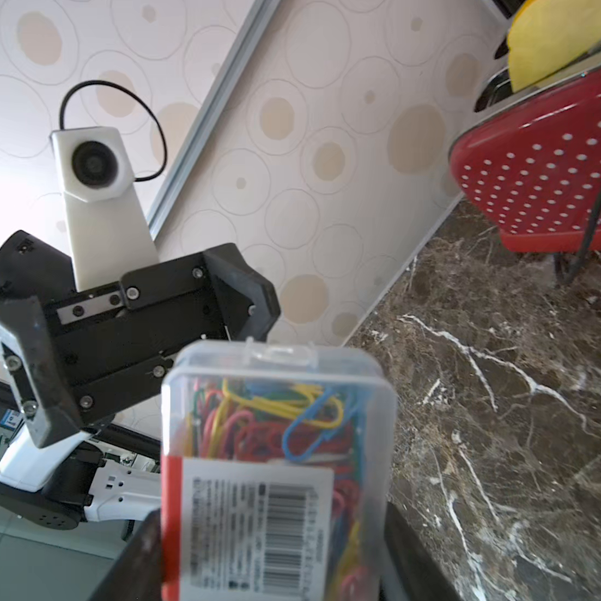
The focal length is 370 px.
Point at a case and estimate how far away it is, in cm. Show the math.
Pixel: (277, 416)
Endpoints: (163, 492), (387, 492)
Apparent span = 387 - 163 = 224 px
True span ≈ 4.8 cm
Depth = focal length * true span / apparent span = 370 * 4.8 / 224 = 7.9 cm
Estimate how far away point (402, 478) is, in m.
0.487
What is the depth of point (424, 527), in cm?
43.3
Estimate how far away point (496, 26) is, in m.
0.581
